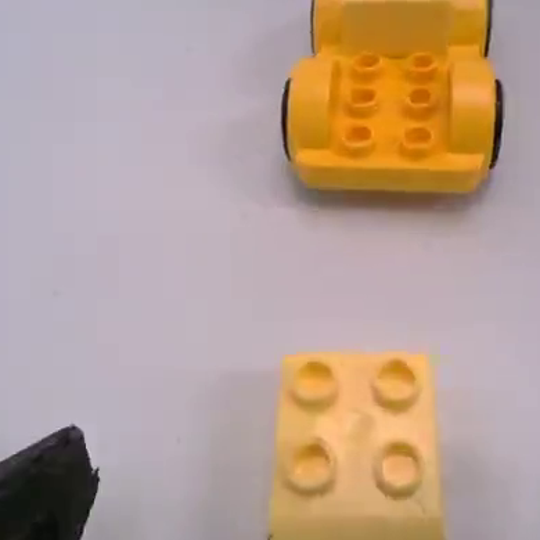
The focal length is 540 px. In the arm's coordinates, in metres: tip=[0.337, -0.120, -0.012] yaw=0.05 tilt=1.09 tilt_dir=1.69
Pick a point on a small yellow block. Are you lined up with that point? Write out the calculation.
Small yellow block: pixel (355, 532)
Going straight down, the gripper lands at: (359, 464)
Gap right in the image ≈ -0.001 m
Gap up in the image ≈ -0.012 m
Image right, in the arm's axes = (cos(yaw), sin(yaw)) = (cos(0.05), sin(0.05)) = (0.999, 0.050)
Image up, in the arm's axes = (-sin(yaw), cos(yaw)) = (-0.050, 0.999)
Move = gap right · image right + gap up · image up = -0.001 · (0.999, 0.050) + (-0.012) · (-0.050, 0.999) = (0.000, -0.012) m
New position = tip + move = (0.337, -0.120) + (0.000, -0.012) = (0.337, -0.132) m
Length of the move = √(0.000² + (-0.012)²) = 0.012 m
Lined up (within 0.02 m)? 0.012 < 0.02, so yes
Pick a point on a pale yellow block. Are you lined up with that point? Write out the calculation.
Pale yellow block: pixel (396, 6)
Going straight down, the gripper lands at: (359, 464)
Gap right in the image ≈ 0.014 m
Gap up in the image ≈ 0.123 m
Image right, in the arm's axes = (cos(yaw), sin(yaw)) = (cos(0.05), sin(0.05)) = (0.999, 0.050)
Image up, in the arm's axes = (-sin(yaw), cos(yaw)) = (-0.050, 0.999)
Move = gap right · image right + gap up · image up = 0.014 · (0.999, 0.050) + 0.123 · (-0.050, 0.999) = (0.008, 0.124) m
New position = tip + move = (0.337, -0.120) + (0.008, 0.124) = (0.345, 0.004) m
Length of the move = √(0.008² + 0.124²) = 0.124 m
Lined up (within 0.02 m)? 0.124 ≥ 0.02, so no
